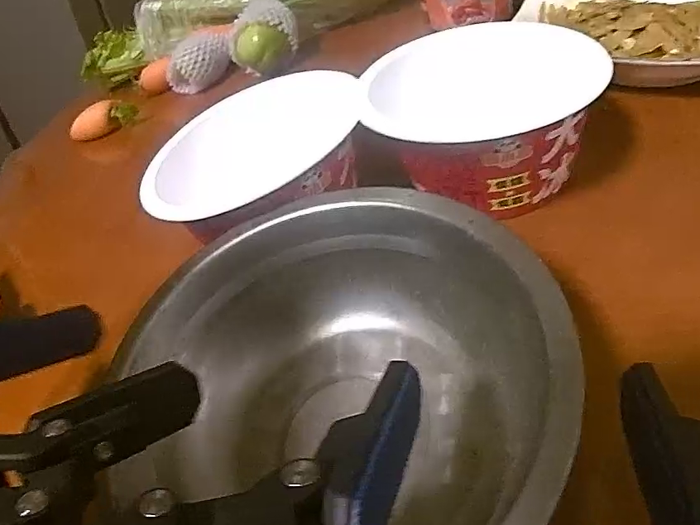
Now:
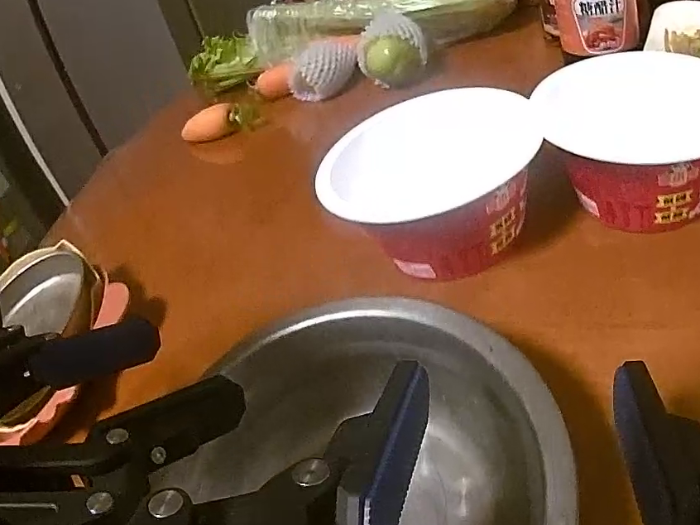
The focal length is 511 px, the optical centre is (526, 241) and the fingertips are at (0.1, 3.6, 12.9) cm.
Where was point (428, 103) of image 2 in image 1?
[267, 89]
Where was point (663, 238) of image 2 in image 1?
[503, 227]
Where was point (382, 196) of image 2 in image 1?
[209, 191]
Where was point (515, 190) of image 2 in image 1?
[331, 179]
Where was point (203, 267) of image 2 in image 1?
[69, 270]
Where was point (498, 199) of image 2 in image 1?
[308, 189]
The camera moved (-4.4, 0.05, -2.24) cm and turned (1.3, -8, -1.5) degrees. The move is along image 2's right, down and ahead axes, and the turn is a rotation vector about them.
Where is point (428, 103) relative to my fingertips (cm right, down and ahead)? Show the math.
In image 1: (267, 89)
Lens distortion: too large to triangulate
Depth by eye ~ 26.6 cm
Right of the camera ~ -5.3 cm
Down from the camera ~ -7.5 cm
Offset = (right, down, depth) - fingertips = (-5.3, -7.5, 26.6) - (0.1, 3.6, 12.9) = (-5.4, -11.1, 13.7) cm
Would the fingertips close on that exact spot? no
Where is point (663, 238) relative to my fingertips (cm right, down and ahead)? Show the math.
In image 1: (503, 227)
Lens distortion: small
Corrected for the turn = (503, 227) rotated by (-1.3, 8, 1.5) degrees = (575, 239)
Disparity in x = 575 - 663 = -88 px
Pixels from centre = 575 - 526 = 49 px
Depth = (focal length * move right - pixels from centre * move ahead) / disparity = (511 * (-4.4) - 49 * (-2.24)) / (-88) = (-2248.4 - (-109.76)) / (-88) = -2138.64 / (-88) = 24.3 cm
Right of the camera ~ 6.7 cm
Down from the camera ~ -0.2 cm
Offset = (right, down, depth) - fingertips = (6.7, -0.2, 24.3) - (0.1, 3.6, 12.9) = (6.6, -3.8, 11.4) cm
Would the fingertips close on that exact spot? no
